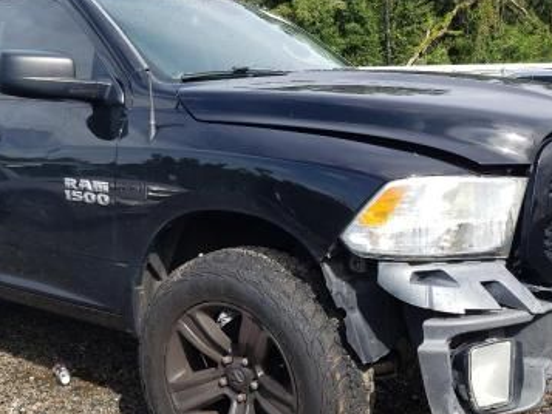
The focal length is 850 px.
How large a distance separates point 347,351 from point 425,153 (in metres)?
0.66

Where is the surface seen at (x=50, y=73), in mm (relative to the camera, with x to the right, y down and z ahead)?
(-847, -503, 3150)

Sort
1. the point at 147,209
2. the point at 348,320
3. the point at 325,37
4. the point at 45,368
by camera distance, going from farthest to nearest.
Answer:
the point at 325,37 > the point at 45,368 > the point at 147,209 > the point at 348,320

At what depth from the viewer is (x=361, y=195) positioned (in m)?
2.55

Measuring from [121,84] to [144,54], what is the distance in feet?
0.57

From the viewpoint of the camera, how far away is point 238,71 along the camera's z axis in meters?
3.51

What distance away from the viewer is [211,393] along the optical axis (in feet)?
9.83

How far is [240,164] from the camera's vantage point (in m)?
2.82

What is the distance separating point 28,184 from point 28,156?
0.38 feet

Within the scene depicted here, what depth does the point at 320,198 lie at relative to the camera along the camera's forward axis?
2632mm

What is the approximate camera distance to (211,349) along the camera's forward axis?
9.68 ft

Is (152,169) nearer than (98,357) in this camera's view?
Yes

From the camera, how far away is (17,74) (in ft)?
10.2

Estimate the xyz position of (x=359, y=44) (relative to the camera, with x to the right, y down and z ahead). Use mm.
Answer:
(2966, -5853, 31191)

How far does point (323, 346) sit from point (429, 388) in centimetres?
34

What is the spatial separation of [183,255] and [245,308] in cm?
58

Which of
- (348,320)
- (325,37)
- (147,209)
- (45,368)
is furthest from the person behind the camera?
(325,37)

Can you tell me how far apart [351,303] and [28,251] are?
1.61 m

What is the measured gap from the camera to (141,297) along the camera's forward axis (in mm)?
3258

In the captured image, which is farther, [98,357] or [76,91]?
[98,357]

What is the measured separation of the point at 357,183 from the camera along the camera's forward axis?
257cm

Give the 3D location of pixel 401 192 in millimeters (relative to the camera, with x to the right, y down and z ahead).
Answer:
(361, -42, 2522)

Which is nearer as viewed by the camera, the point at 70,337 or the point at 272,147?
the point at 272,147
